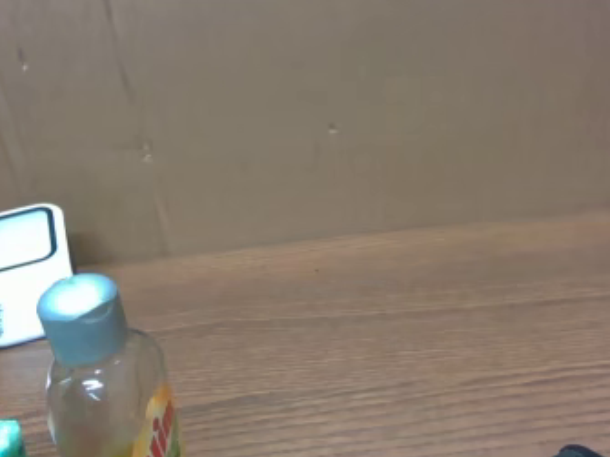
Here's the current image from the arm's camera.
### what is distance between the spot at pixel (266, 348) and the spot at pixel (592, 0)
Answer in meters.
0.418

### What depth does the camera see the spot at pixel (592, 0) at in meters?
0.546

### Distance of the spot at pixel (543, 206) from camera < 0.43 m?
no

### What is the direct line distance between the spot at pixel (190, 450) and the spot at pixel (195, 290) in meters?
0.225

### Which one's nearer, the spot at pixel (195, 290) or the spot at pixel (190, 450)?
spot at pixel (190, 450)

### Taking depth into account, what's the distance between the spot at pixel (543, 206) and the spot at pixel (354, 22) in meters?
0.272

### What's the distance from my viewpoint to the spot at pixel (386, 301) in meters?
0.510

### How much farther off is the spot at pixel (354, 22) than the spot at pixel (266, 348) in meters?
0.092

